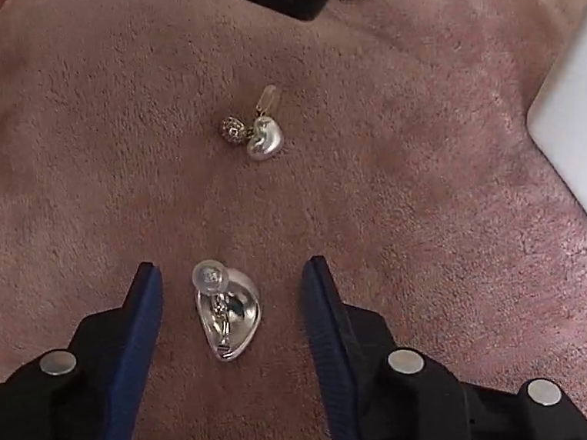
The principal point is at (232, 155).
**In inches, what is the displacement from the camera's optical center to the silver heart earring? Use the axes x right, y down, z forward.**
(-0.1, 1.8, 4.9)

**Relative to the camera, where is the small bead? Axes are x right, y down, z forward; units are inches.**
(0.3, -0.2, 5.9)

